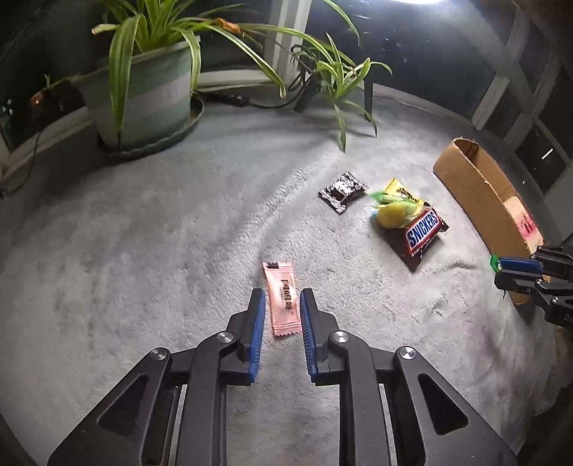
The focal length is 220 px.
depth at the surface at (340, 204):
7.7 in.
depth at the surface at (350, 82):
8.2 in.
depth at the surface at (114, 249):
5.6 in.
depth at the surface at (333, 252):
6.7 in.
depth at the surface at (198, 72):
4.6 in.
